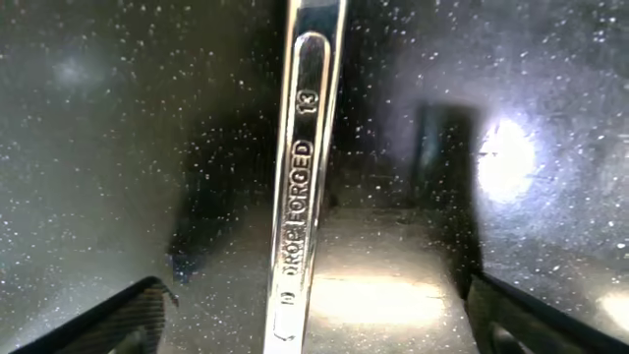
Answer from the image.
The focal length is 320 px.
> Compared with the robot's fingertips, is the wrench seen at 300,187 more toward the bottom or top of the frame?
Top
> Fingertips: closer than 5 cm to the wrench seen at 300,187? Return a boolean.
True
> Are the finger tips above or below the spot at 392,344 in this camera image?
Above
